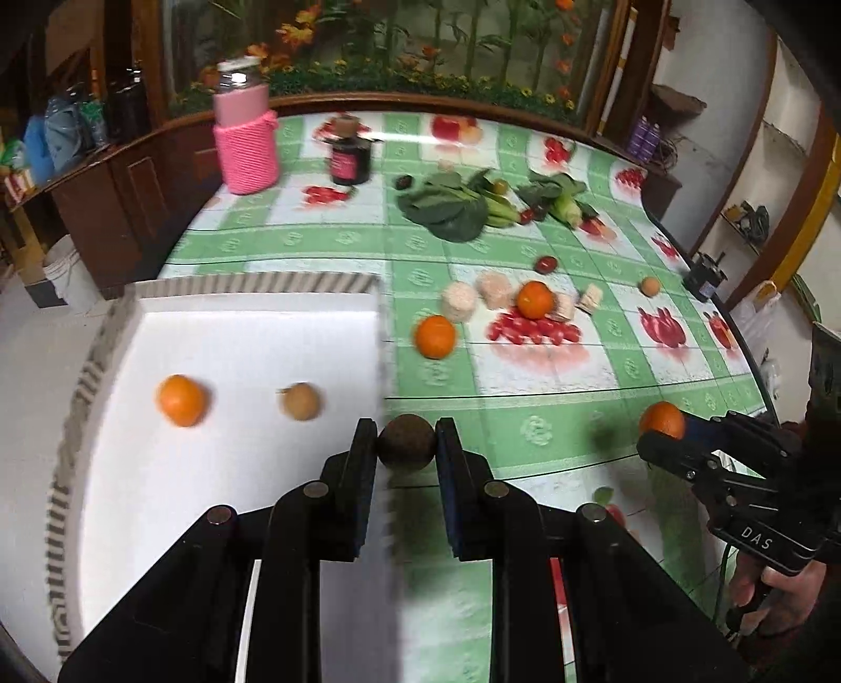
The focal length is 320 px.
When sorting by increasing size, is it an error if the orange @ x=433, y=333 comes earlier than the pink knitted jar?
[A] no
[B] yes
[A] no
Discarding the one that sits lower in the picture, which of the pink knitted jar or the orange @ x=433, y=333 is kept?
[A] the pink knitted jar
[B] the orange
[A] the pink knitted jar
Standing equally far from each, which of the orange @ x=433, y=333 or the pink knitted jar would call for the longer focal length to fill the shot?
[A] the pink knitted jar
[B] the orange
[B] the orange
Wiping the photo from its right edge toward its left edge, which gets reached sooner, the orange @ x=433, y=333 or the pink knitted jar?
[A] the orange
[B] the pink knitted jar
[A] the orange
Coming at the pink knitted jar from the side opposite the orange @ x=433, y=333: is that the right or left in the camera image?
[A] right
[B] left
[B] left
